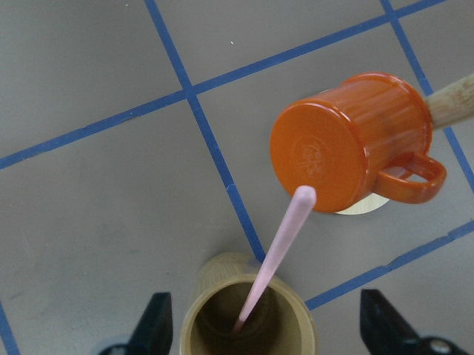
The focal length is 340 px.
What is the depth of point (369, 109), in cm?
18.3
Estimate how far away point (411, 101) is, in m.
0.20
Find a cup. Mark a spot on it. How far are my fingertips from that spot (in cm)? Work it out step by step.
Where the fingertips would meet: at (263, 301), depth ~ 16.0 cm
Cup: at (352, 140), depth ~ 17.0 cm
Forward = object depth - fingertip depth = 17.0 - 16.0 = 1.0 cm
Right of the fingertips ~ 4.4 cm
Down from the fingertips ~ -7.6 cm
Total distance = sqrt(forward**2 + right**2 + down**2) = sqrt(1.0**2 + 4.4**2 + (-7.6)**2) = 8.8 cm
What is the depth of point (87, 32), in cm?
33.9
